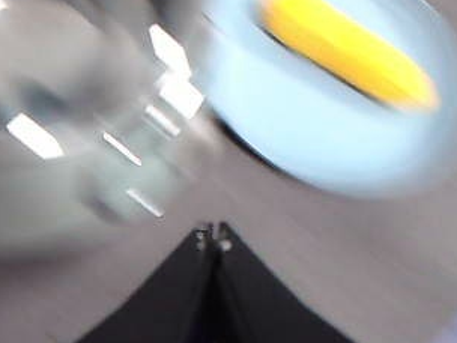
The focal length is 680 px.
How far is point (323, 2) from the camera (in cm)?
51.5
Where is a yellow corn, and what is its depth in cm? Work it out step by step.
Location: (299, 17)
Endpoints: (332, 73), (364, 27)
Apparent size = √((364 − 332)² + (73 − 27)²) = 56 px
Real size ≈ 4.1 cm
Depth = focal length × real size ÷ apparent size = 680 × 4.1 ÷ 56 = 49.8 cm
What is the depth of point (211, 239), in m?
0.123
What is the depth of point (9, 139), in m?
0.308
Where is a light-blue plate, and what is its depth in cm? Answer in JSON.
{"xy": [299, 118], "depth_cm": 49.0}
